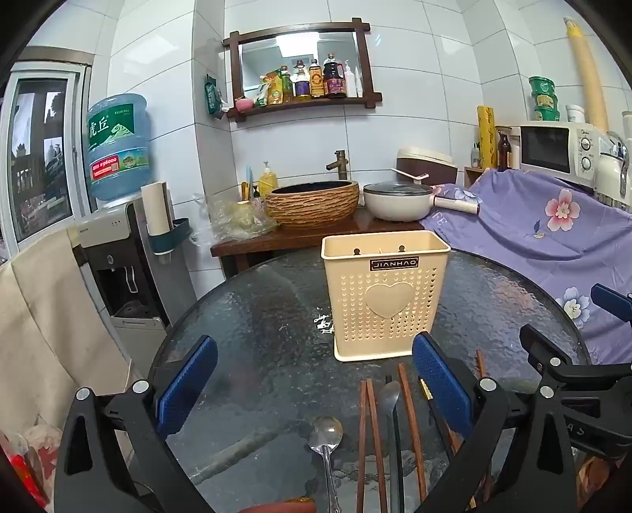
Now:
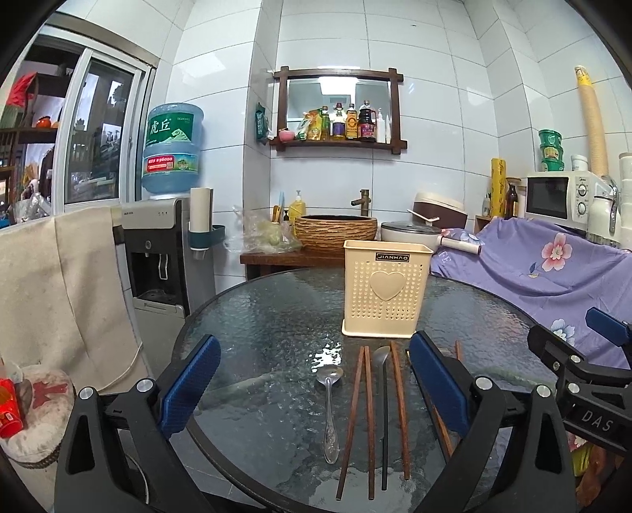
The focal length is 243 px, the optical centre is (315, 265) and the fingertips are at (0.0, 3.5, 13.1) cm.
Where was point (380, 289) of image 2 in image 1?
[381, 306]
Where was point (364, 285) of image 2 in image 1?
[357, 304]
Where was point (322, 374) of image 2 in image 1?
[319, 429]
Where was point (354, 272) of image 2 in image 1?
[341, 289]
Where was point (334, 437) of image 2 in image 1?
[340, 510]
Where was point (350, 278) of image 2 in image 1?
[338, 297]
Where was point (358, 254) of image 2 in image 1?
[346, 265]
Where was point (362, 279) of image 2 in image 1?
[353, 297]
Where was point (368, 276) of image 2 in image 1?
[362, 292]
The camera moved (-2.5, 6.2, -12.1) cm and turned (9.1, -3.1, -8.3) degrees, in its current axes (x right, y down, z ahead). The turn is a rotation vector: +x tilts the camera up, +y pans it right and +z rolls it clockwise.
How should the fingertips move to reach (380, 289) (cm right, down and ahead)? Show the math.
In image 1: (381, 306)
Lens distortion: small
Corrected for the turn = (381, 306) rotated by (-9.1, 3.1, 8.3) degrees = (389, 359)
Shift in y = 359 - 289 = 70 px
Pixels from centre = 359 - 265 = 94 px
Depth = (focal length * move down - pixels from centre * move ahead) / shift = (243 * 6.2 - 94 * (-12.1)) / 70 = (1506.6 - (-1137.4)) / 70 = 2644 / 70 = 37.8 cm
Right of the camera: about 10.5 cm
Down from the camera: about 3.8 cm
From the fingertips = (right, down, depth) - fingertips = (10.5, 3.8, 37.8) - (0.0, 3.5, 13.1) = (10.5, 0.3, 24.7) cm
Between the fingers? no
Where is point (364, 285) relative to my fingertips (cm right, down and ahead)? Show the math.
In image 1: (357, 304)
Lens distortion: small
Corrected for the turn = (357, 304) rotated by (-9.1, 3.1, 8.3) degrees = (363, 353)
Shift in y = 353 - 285 = 68 px
Pixels from centre = 353 - 265 = 88 px
Depth = (focal length * move down - pixels from centre * move ahead) / shift = (243 * 6.2 - 88 * (-12.1)) / 68 = (1506.6 - (-1064.8)) / 68 = 2571.4 / 68 = 37.8 cm
Right of the camera = (x - centre x) * depth / focal length = (364 - 315) * 37.8 / 243 = 7.6 cm
Down from the camera = (y - centre y) * depth / focal length = (285 - 265) * 37.8 / 243 = 3.1 cm
From the fingertips = (right, down, depth) - fingertips = (7.6, 3.1, 37.8) - (0.0, 3.5, 13.1) = (7.6, -0.4, 24.7) cm
Between the fingers? no
